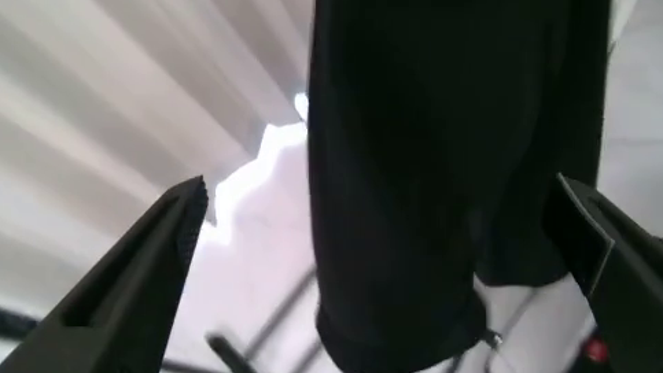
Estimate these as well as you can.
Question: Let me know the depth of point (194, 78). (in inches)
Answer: roughly 48.7 inches

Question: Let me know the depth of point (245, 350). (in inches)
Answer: roughly 45.3 inches

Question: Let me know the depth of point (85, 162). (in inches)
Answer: roughly 44.6 inches

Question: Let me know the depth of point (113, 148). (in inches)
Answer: roughly 45.6 inches

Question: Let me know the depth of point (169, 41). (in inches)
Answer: roughly 45.2 inches

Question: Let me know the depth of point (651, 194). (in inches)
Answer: roughly 39.0 inches

